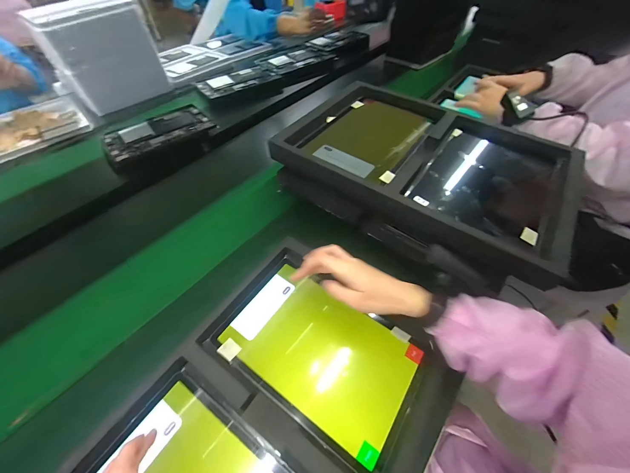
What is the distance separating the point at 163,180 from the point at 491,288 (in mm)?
692

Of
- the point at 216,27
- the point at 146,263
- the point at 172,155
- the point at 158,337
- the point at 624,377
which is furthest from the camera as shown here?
the point at 216,27

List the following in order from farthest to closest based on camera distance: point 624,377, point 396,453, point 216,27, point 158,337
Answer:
point 216,27
point 158,337
point 396,453
point 624,377

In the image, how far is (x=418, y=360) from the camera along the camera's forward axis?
35.3 cm

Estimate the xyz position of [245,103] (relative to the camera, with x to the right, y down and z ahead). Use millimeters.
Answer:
(-240, -461, 931)

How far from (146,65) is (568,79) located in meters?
1.119

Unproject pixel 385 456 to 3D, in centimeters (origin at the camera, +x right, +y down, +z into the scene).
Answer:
(7.7, 24.0, 29.4)

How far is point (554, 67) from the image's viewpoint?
0.653 m

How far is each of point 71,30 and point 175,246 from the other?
627 millimetres

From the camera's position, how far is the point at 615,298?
684 millimetres

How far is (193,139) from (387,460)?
28.34 inches

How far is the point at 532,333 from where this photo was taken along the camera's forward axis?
299mm

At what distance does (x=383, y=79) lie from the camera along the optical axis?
1011 mm

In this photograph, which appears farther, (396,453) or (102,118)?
(102,118)

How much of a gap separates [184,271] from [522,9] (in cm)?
97.9

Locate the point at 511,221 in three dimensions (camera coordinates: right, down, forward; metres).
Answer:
(0.280, -0.021, 0.383)

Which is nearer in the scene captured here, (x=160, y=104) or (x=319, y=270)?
(x=319, y=270)

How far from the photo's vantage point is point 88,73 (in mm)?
723

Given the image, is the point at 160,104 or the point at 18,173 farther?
the point at 160,104

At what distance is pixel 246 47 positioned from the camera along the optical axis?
1.139 m

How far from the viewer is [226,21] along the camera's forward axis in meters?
1.149

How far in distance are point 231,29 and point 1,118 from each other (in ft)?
2.873

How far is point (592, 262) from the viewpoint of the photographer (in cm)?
60.4
